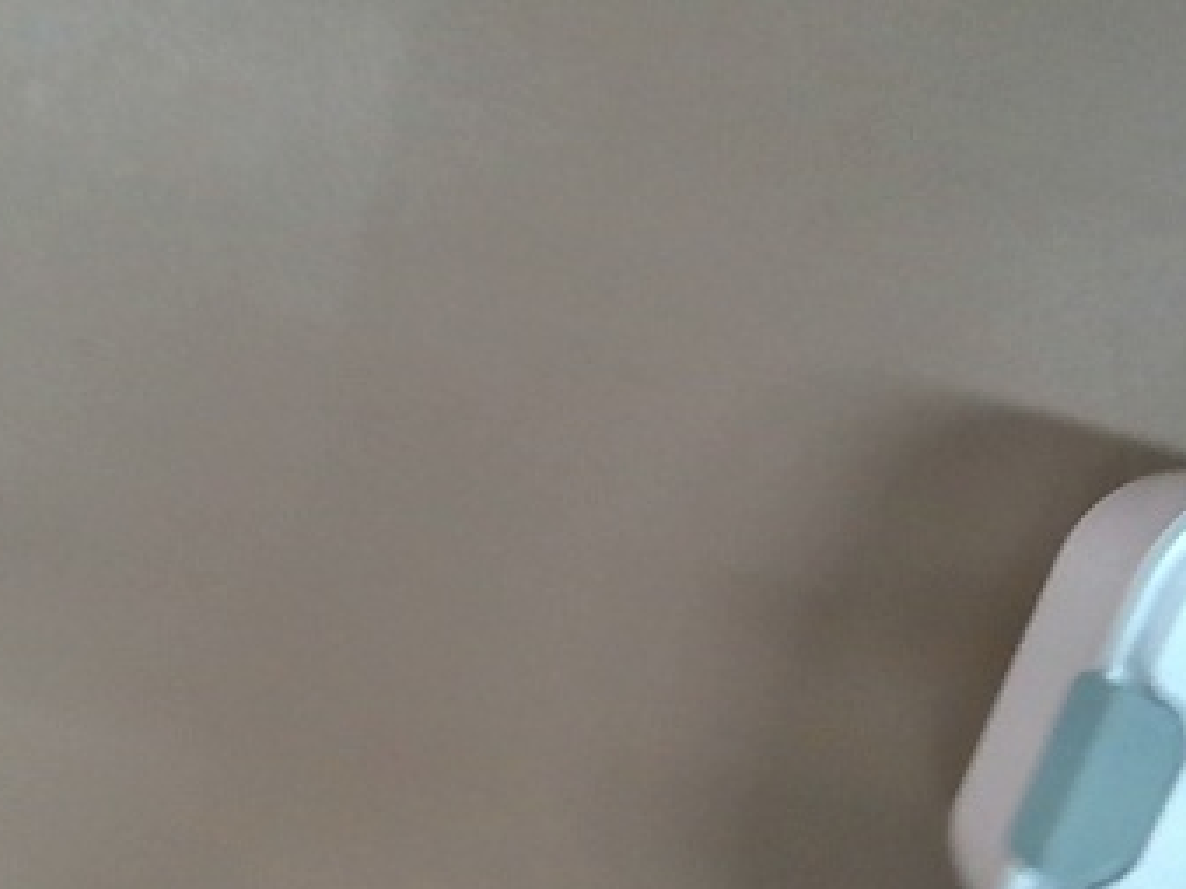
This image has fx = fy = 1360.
Question: Judging by the image, how wide do you think the clip at column 1100, row 785 is, in millimetres?
Answer: roughly 37 mm

Question: Find the depth of the clip at column 1100, row 785. Answer in millimetres.
Answer: roughly 404 mm

Question: How long does the clip at column 1100, row 785 measure from end to end, in millimetres?
Answer: roughly 67 mm

